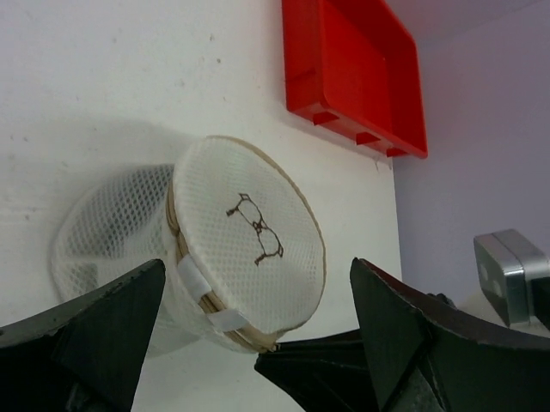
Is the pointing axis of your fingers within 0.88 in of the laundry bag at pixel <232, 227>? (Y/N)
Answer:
N
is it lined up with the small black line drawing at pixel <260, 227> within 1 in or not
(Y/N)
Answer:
N
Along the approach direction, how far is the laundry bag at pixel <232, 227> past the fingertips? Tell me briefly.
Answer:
About 2.3 in.
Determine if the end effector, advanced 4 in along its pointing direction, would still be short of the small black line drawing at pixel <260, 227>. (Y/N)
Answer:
N
